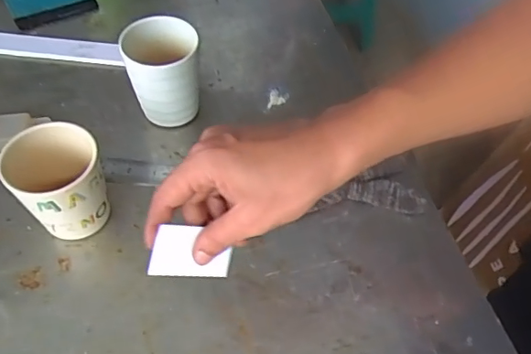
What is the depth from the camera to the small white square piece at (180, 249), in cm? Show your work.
Edge pixels: (151, 250), (232, 253)
True size across the view ≈ 5.8 cm
Size in pixels = √((232 − 151)² + (253 − 250)²) = 81 px
Focal length ≈ 510 px
Distance from the camera = focal length × true size ÷ size in pixels = 510 × 5.8 ÷ 81 = 36.5 cm
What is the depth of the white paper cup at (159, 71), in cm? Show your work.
Edge pixels: (160, 15), (160, 127)
True size across the view ≈ 11.3 cm
Size in pixels = 127 − 15 = 112 px
Distance from the camera = focal length × true size ÷ size in pixels = 510 × 11.3 ÷ 112 = 51.5 cm
